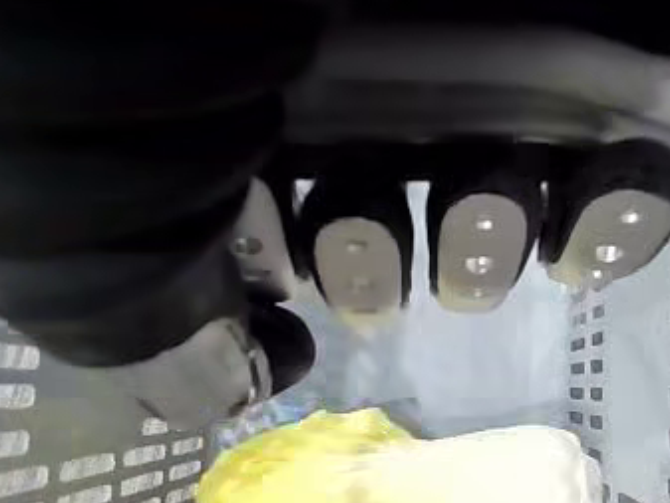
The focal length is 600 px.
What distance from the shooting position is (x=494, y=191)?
0.08m

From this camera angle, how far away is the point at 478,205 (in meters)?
0.09

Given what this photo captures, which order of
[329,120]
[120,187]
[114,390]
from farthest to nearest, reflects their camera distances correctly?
[114,390], [329,120], [120,187]

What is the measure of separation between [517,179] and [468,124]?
1.1 cm

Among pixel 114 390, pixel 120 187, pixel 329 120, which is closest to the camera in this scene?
pixel 120 187

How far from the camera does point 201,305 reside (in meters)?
0.07

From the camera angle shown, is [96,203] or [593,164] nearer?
[96,203]

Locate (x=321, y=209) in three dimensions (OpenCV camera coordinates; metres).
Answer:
(-0.002, -0.006, 0.090)

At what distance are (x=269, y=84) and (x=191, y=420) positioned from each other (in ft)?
0.20

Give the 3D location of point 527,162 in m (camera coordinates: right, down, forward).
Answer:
(0.027, -0.012, 0.085)

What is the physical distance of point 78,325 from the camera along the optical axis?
2.67 inches

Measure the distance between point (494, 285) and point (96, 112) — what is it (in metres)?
0.07

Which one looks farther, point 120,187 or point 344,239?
point 344,239

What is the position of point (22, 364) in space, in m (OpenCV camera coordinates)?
(-0.111, 0.041, 0.218)

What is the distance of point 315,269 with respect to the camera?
98 millimetres

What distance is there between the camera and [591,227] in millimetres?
87

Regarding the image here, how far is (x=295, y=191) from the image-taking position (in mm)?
94

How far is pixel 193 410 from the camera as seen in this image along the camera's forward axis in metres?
0.09

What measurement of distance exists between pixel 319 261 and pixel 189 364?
25 millimetres

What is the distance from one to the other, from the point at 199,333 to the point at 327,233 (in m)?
0.02

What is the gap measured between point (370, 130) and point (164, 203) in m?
0.03

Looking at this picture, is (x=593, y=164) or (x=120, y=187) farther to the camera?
(x=593, y=164)

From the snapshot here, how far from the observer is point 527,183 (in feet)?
0.28
